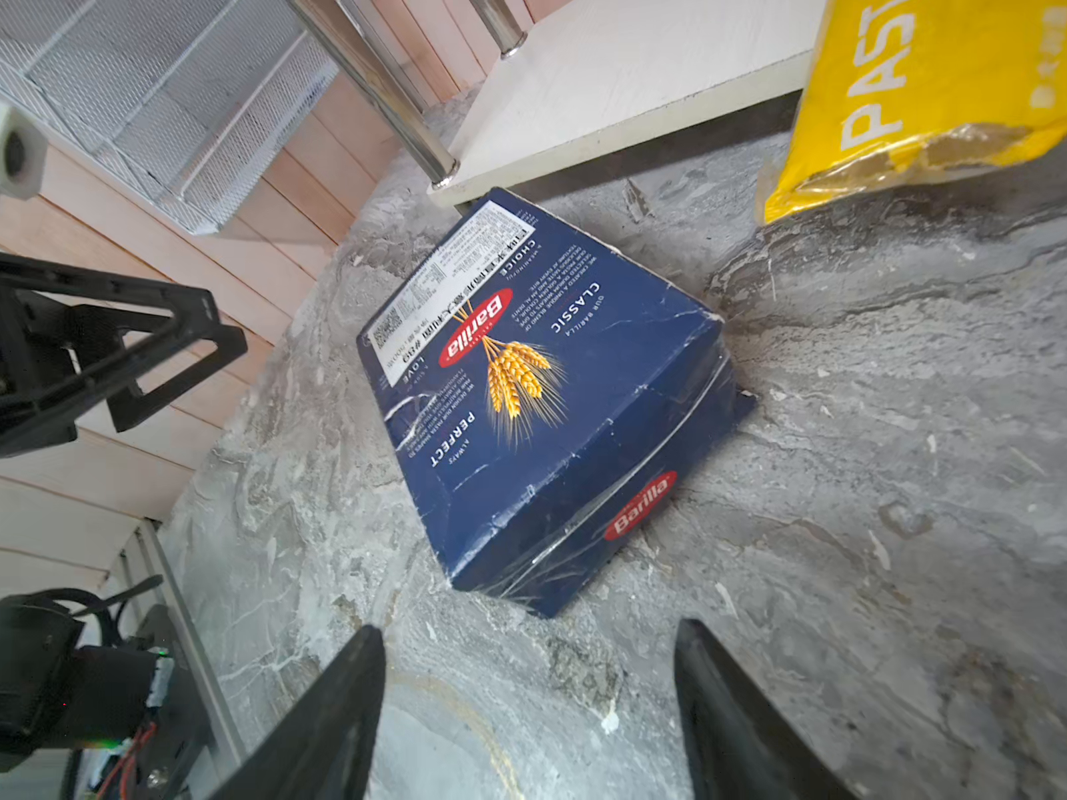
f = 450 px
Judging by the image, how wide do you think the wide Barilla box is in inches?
~5.4 in

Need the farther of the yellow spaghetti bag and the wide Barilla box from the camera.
the wide Barilla box

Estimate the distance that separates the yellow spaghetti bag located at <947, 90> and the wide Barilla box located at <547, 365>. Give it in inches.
~5.6 in

